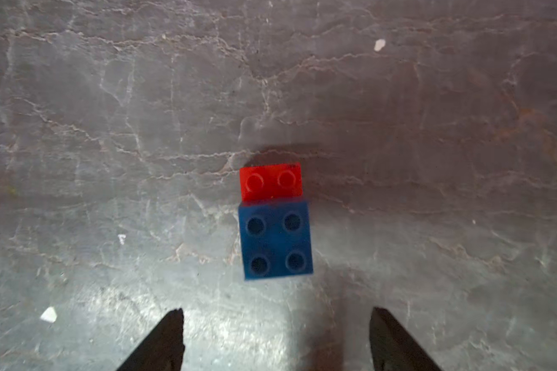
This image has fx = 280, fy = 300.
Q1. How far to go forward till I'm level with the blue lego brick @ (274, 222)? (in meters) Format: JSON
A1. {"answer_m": 0.041}

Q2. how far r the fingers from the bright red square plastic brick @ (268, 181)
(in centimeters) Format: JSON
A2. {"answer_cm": 6.6}

